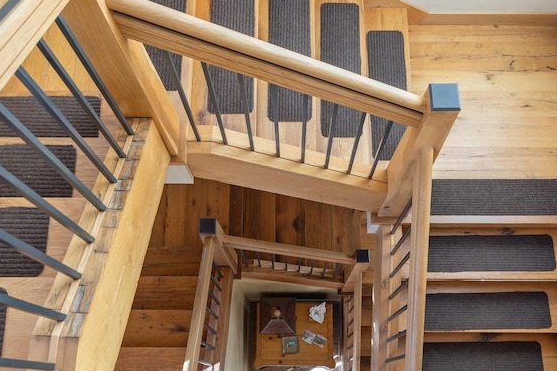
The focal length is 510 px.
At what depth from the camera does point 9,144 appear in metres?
1.80

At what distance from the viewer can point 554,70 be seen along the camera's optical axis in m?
3.05

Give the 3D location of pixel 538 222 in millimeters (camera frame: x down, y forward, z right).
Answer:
(191, 2615, 1344)

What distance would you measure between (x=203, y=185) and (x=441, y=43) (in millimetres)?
1949

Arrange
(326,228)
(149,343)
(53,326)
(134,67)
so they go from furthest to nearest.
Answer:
(326,228), (149,343), (134,67), (53,326)

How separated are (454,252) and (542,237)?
501mm

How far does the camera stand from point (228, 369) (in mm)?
4001

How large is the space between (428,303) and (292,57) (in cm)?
177

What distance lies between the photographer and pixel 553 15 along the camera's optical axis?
3.09 meters

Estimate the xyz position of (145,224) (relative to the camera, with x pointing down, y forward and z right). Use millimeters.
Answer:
(134, 1763, -455)

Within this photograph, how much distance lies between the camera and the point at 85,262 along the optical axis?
1402mm

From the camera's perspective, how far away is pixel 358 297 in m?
3.28

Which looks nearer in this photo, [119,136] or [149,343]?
[119,136]

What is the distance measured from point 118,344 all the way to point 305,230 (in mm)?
2319

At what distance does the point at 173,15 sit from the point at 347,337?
3327mm

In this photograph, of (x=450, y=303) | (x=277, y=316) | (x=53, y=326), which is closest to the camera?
(x=53, y=326)

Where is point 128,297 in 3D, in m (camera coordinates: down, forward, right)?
(0.36, 1.63, -0.48)

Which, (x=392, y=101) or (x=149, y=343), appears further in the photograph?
(x=149, y=343)

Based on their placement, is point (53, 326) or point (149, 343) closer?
point (53, 326)

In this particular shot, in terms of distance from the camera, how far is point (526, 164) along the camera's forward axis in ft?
9.16

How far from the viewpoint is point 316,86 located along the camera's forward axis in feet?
4.83

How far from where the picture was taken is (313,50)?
8.90 feet

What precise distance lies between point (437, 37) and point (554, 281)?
1.59 m
